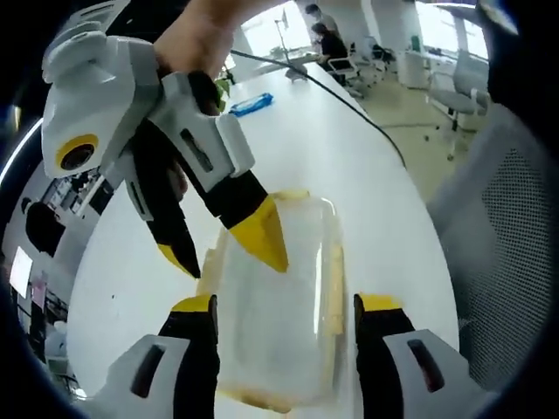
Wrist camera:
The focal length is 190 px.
[request] What is the distance between the camera and the white table at <349, 148>? (in cm) No need to be exact. Answer in JSON.
[reply] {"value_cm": 31}
[request] What's the distance to pixel <417, 160> from the camera position? (in cm) No need to be exact. Answer in JSON.
[reply] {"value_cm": 128}
[request] From the camera, how far is pixel <301, 175>? (in cm) No need to be exact. Answer in JSON.
[reply] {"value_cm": 30}
[request] Is pixel <246, 162> at less than 20 cm from the camera? Answer in JSON.
[reply] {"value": true}
[request] Of pixel <279, 50> and pixel <347, 277>, which sits deeper in the scene? Answer in JSON.
[reply] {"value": "pixel <279, 50>"}
[request] How far is pixel <176, 188> from where the picture was taken? (in cm) No need to be exact. Answer in JSON.
[reply] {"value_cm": 13}
[request] Measure how far pixel <246, 162> and the white table at <349, 148> are from each other. (in cm) No need to be exact. Answer in JSON.
[reply] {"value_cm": 28}
